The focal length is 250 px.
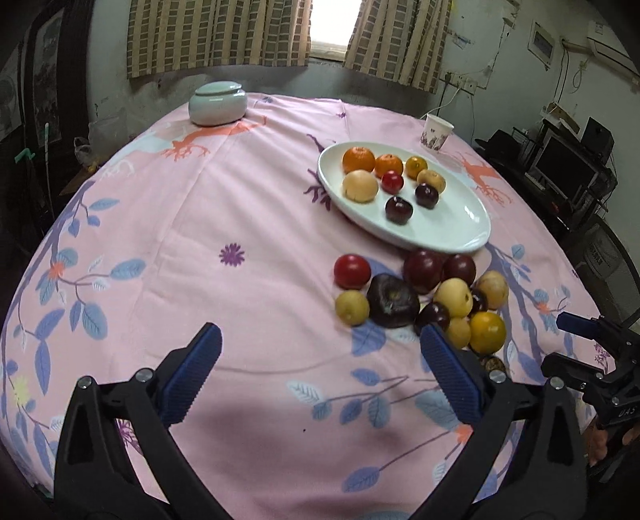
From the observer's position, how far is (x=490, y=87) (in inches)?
36.43

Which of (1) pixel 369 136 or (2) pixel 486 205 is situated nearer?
(2) pixel 486 205

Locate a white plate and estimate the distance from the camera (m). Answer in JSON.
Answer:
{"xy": [447, 227], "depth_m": 0.301}

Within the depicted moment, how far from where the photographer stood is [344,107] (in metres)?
0.622

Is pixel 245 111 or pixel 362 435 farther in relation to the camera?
pixel 245 111

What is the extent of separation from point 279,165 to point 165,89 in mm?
1137

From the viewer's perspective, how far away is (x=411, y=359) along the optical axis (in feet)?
0.572

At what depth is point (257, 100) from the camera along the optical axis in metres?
0.596

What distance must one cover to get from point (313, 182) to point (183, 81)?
1148 mm

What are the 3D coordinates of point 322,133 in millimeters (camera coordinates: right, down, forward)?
(6, -249, 467)

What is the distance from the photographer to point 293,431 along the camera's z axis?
0.428ft

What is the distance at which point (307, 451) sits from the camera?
12.1 cm

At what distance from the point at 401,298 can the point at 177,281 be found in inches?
7.64

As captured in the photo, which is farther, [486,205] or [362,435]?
[486,205]

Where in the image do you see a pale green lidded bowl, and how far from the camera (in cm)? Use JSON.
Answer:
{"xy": [218, 104], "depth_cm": 41.5}

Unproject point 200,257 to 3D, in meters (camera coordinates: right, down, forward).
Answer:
(-0.113, 0.004, 0.214)

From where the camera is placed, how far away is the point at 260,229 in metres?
0.250

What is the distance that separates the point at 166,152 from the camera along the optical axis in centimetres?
34.6

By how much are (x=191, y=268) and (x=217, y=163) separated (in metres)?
0.198

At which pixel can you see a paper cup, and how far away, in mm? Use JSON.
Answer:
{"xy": [435, 133], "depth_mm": 475}

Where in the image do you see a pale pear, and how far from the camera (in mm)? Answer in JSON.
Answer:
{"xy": [360, 185], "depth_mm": 286}
